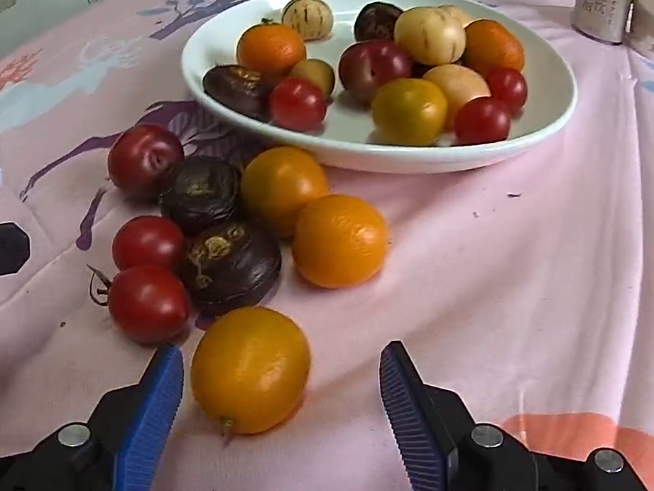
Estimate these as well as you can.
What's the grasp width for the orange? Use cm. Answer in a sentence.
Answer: Measured across, the orange comes to 3.5 cm.
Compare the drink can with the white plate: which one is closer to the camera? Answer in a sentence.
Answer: Out of the drink can and the white plate, closest to the camera is the white plate.
